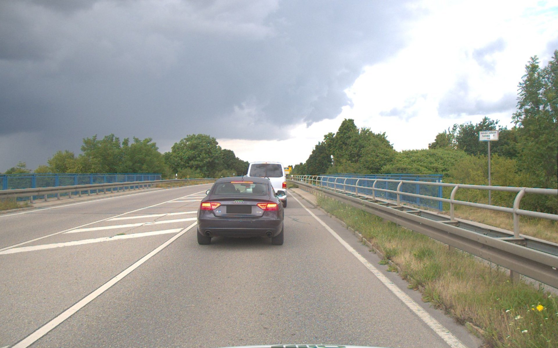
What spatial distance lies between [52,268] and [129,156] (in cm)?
3914

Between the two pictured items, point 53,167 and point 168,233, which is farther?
point 53,167

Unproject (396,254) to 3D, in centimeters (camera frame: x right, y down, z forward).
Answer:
(191, 135, 793)

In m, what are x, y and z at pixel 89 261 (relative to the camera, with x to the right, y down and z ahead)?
(-3.27, 1.45, 7.90)

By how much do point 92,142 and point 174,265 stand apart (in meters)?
40.4

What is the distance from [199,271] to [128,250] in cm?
250

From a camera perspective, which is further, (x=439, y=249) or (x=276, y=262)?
(x=276, y=262)

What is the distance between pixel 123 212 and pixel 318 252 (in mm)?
10562

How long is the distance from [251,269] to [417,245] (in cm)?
292

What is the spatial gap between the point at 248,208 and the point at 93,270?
3061 millimetres

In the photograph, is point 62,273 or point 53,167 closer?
point 62,273

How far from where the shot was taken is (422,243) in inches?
313

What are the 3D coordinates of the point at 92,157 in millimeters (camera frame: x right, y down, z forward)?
(-17684, -1222, 43449)

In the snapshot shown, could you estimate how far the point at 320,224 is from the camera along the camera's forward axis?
46.6 feet

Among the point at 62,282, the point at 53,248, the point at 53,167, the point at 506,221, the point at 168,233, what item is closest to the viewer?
the point at 62,282

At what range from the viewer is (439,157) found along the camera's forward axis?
49464 mm

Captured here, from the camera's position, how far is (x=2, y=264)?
7.66 metres

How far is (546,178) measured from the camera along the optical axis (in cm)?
1305

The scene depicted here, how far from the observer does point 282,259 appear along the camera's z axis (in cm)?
826

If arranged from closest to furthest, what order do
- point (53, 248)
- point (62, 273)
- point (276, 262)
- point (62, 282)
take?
point (62, 282) → point (62, 273) → point (276, 262) → point (53, 248)

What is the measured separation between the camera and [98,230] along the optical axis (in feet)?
39.8

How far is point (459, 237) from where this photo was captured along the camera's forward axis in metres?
6.68

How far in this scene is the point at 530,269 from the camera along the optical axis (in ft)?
16.0
